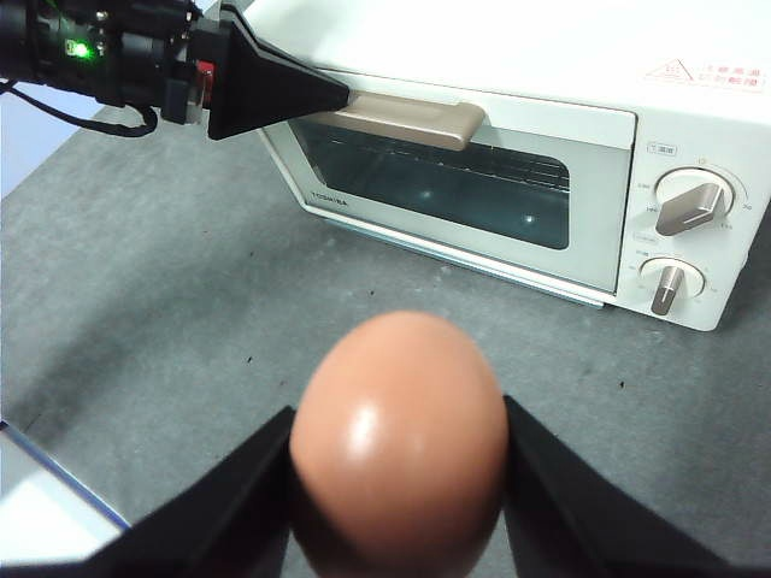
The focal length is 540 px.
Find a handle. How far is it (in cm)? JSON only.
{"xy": [410, 121], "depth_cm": 31.4}
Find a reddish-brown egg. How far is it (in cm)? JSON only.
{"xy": [398, 447], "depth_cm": 8.8}
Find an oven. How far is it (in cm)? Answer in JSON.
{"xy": [482, 62], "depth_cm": 29.9}
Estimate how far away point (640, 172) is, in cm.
28.5
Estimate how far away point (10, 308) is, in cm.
60.1
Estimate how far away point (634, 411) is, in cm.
37.5
